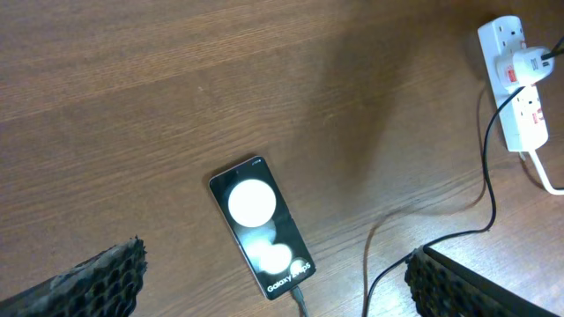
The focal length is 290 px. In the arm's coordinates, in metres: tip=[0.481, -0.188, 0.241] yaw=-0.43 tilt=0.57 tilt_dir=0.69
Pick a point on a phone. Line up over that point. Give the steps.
Phone: pixel (243, 187)
Spot straight below the gripper: (224, 199)
Gap right in the image ≈ 0.021 m
Gap up in the image ≈ 0.013 m
Image right, in the arm's axes = (cos(yaw), sin(yaw)) = (cos(-0.43), sin(-0.43)) = (0.909, -0.417)
Image up, in the arm's axes = (-sin(yaw), cos(yaw)) = (0.417, 0.909)
Move = gap right × image right + gap up × image up = 0.021 × (0.909, -0.417) + 0.013 × (0.417, 0.909) = (0.025, 0.003) m
Goal = tip + move = (0.481, -0.188) + (0.025, 0.003) = (0.506, -0.185) m
Distance to move = √(0.025² + 0.003²) = 0.025 m
Lined up before the move (within 0.02 m)? 0.025 ≥ 0.02, so no
